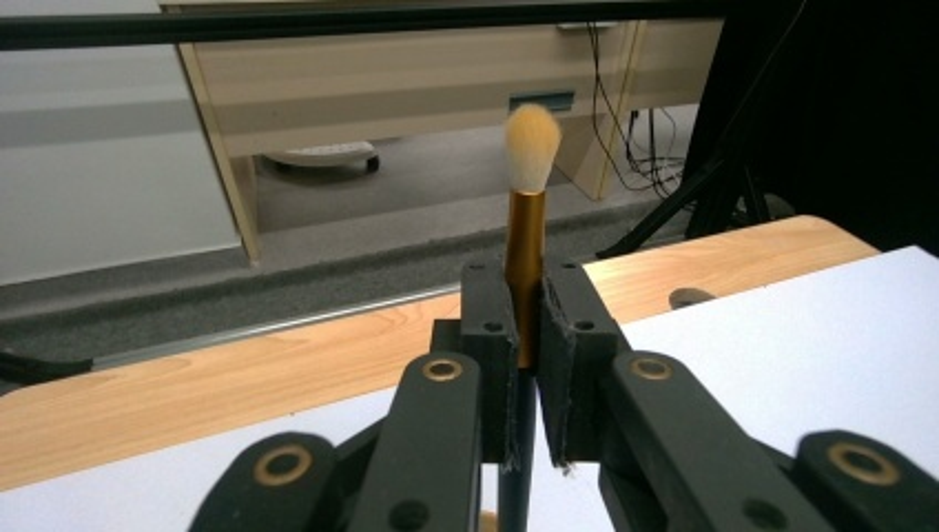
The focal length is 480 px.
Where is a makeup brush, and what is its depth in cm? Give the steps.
Pixel: (532, 131)
Edge pixels: (532, 105), (532, 366)
Size in the image = 366 − 105 = 261 px
True size ≈ 5.3 cm
Distance = focal length × true size ÷ size in the image = 480 × 5.3 ÷ 261 = 9.7 cm
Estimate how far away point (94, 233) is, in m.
1.180
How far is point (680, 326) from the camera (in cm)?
37.9
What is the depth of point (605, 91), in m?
1.459
